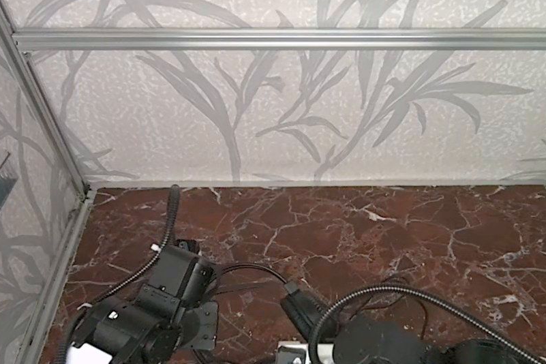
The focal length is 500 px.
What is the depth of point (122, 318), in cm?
50.9
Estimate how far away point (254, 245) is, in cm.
112.2
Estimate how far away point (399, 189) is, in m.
1.236
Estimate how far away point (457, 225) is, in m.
1.167
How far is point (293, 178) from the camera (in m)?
1.269
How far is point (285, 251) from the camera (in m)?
1.115
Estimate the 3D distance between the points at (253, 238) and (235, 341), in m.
0.255
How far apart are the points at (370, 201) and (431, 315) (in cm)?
33.1
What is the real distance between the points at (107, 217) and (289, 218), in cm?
42.6
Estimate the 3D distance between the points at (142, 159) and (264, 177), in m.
0.301
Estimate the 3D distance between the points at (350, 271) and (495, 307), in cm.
30.2
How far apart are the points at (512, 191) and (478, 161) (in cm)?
11.3
